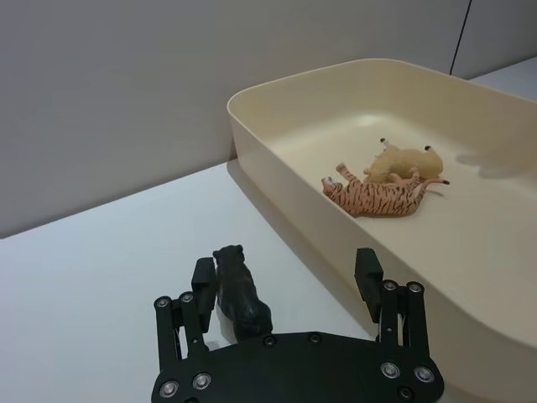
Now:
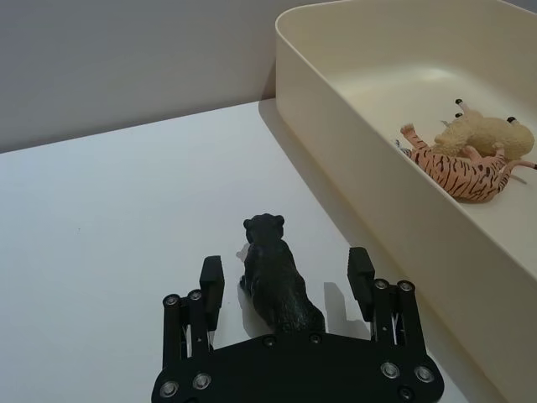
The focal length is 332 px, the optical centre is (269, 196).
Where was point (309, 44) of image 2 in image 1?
[257, 114]
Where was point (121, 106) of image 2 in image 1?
[114, 182]
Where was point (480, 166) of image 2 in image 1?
[397, 188]
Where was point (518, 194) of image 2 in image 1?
[436, 205]
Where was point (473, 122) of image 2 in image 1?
[392, 155]
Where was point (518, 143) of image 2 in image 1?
[431, 166]
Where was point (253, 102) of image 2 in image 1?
[222, 163]
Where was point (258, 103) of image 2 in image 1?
[226, 164]
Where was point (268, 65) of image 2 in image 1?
[228, 134]
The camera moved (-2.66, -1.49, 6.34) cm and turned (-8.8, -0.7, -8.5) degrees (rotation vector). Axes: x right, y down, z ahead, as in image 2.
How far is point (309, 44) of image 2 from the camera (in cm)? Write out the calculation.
In image 1: (257, 114)
Lens distortion: small
Without the rotation = (257, 114) rotated by (8.8, 0.7, 8.5) degrees = (277, 57)
Shift in x = 277 − 309 = -32 px
Pixels from centre = 277 − 269 = 8 px
Depth = (focal length × move right − pixels from centre × move ahead) ÷ shift = (332 × (-2.66) − 8 × 6.34) ÷ (-32) = (-883.12 − 50.72) ÷ (-32) = -933.84 ÷ (-32) = 29.2 cm
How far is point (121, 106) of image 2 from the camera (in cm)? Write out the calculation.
In image 1: (114, 182)
Lens distortion: small
Without the rotation = (114, 182) rotated by (8.8, 0.7, 8.5) degrees = (123, 107)
Shift in x = 123 − 121 = 2 px, too small to triangulate
Depth ≈ 26.9 cm
